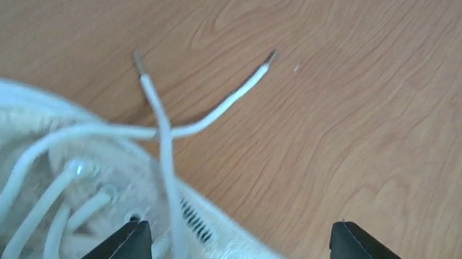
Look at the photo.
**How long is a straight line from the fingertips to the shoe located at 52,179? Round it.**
Around 9cm to the shoe located at 52,179.

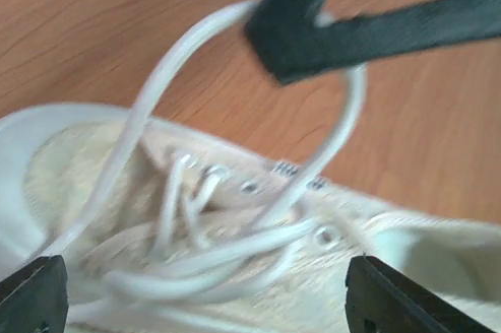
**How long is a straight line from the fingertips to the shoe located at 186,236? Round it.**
Around 6cm to the shoe located at 186,236.

